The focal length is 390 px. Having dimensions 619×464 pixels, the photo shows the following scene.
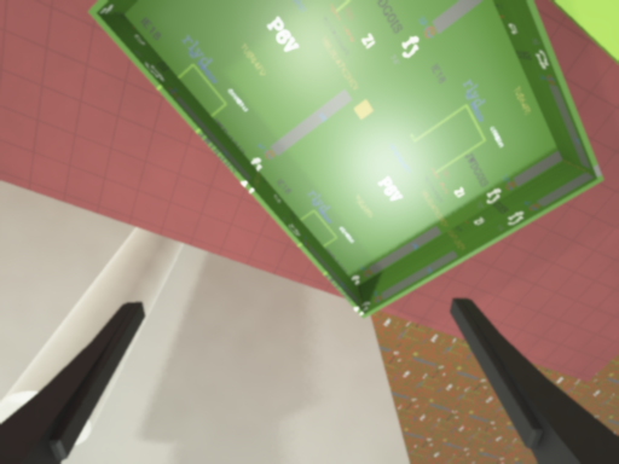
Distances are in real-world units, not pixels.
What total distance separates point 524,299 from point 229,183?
292 millimetres

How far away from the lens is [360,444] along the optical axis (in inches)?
25.74

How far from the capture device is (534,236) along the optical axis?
0.333 meters

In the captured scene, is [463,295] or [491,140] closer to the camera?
[491,140]

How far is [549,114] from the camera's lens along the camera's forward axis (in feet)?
0.886

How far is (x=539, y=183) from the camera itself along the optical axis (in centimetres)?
29.7

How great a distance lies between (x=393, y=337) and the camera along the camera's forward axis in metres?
1.488

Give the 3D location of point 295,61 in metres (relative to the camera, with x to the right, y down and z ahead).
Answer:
(-0.009, -0.114, 0.257)

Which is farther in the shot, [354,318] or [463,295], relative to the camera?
[354,318]

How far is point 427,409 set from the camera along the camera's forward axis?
5.562 feet

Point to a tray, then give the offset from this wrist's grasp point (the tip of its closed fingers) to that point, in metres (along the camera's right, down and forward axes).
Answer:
[371, 122], offset (0.047, -0.096, 0.193)

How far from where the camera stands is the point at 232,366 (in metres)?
0.676

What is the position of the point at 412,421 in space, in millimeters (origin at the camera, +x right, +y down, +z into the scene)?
(464, 849, 1731)

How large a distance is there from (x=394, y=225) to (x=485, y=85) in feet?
0.397

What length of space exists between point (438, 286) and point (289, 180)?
0.562 feet

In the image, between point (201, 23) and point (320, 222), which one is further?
point (320, 222)

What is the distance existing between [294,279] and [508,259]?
191mm

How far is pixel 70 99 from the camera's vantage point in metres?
0.266
